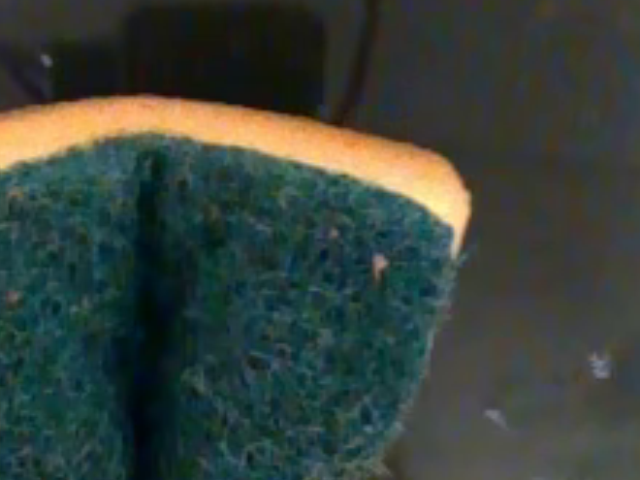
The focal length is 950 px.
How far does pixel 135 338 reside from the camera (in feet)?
0.265

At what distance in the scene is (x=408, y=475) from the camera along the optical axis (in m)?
0.112

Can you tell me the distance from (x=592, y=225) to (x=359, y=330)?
3.9 cm

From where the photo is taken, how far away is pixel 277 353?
0.081 m

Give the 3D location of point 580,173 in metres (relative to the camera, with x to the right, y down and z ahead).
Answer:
(0.027, -0.007, 0.109)

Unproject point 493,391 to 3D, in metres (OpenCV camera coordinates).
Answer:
(0.019, 0.017, 0.112)

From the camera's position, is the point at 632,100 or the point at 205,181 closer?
the point at 205,181

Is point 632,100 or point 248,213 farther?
point 632,100

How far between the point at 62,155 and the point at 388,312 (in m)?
0.031

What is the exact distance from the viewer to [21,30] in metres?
0.097

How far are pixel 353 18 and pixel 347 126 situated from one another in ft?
0.037

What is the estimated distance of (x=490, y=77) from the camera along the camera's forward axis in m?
0.106

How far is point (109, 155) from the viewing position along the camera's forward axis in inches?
3.03

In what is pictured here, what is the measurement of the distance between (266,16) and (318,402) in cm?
4.2

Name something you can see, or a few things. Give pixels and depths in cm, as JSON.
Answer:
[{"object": "sponge", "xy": [141, 359], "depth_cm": 8.1}]

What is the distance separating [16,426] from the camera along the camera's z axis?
75 mm

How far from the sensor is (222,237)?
0.079m
